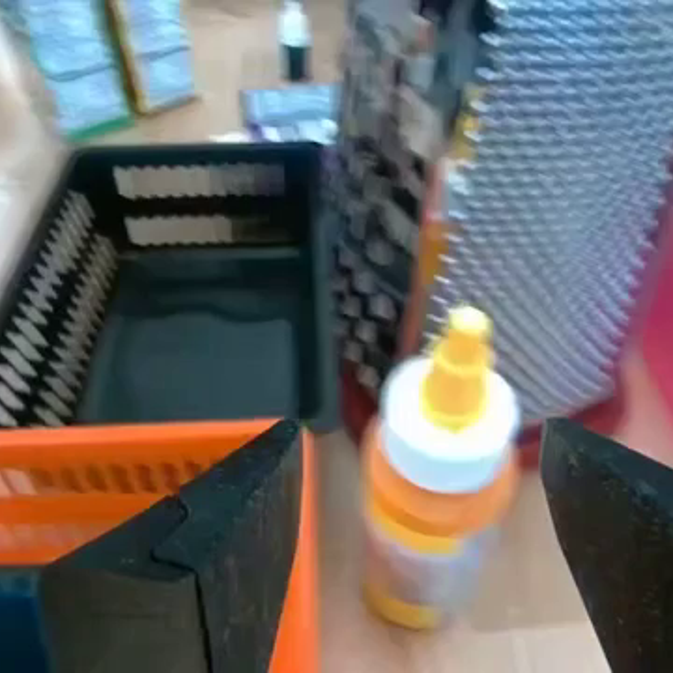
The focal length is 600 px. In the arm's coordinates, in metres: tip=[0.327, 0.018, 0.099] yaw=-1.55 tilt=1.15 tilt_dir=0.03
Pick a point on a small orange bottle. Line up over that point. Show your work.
Small orange bottle: at (442, 468)
Spot straight below the gripper: (408, 554)
Error right in the image ≈ 0.006 m
Error up in the image ≈ 0.006 m
Image right, in the arm's axes = (cos(yaw), sin(yaw)) = (cos(-1.55), sin(-1.55)) = (0.021, -1.000)
Image up, in the arm's axes = (-sin(yaw), cos(yaw)) = (1.000, 0.021)
Move = error right × image right + error up × image up = 0.006 × (0.021, -1.000) + 0.006 × (1.000, 0.021) = (0.006, -0.006) m
Target = tip + move = (0.327, 0.018) + (0.006, -0.006) = (0.333, 0.012) m
Distance to move = √(0.006² + (-0.006)²) = 0.008 m
Lined up before the move (within 0.02 m)? 0.008 < 0.02, so yes
